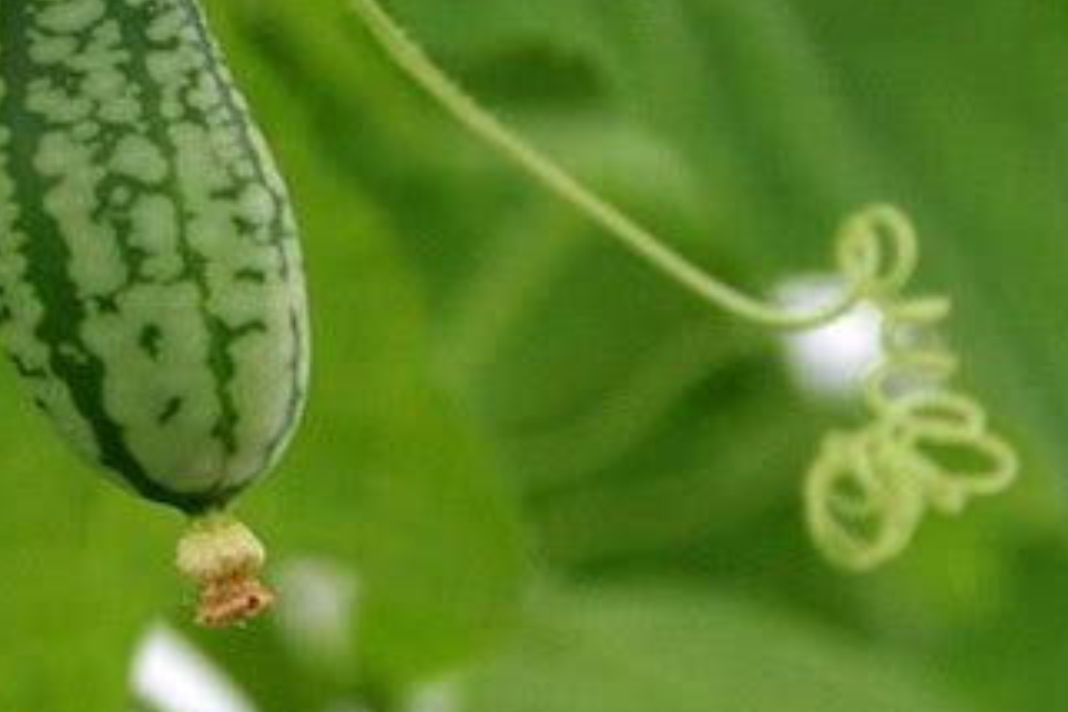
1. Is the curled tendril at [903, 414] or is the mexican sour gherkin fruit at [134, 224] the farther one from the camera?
The curled tendril, by depth.
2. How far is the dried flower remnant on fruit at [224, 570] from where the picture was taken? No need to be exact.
I'd say 20 centimeters.
